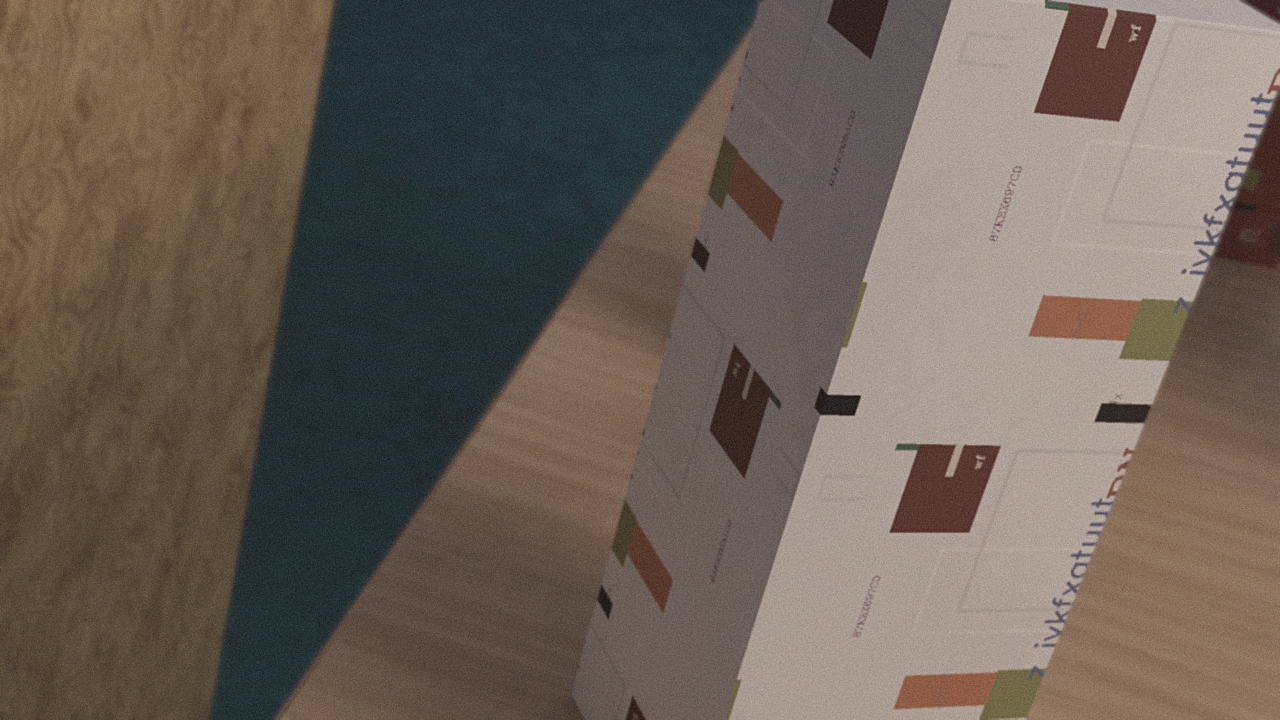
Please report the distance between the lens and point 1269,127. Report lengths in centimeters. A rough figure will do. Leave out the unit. 83
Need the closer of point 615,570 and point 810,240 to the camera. point 810,240
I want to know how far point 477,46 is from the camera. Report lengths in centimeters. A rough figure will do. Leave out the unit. 348
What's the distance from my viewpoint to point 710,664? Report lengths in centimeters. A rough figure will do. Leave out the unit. 41
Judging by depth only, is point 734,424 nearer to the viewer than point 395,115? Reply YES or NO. YES
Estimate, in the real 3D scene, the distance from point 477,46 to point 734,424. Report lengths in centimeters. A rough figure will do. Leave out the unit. 314
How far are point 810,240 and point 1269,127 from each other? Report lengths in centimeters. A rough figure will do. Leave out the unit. 52
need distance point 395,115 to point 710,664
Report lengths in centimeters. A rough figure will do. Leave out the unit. 275
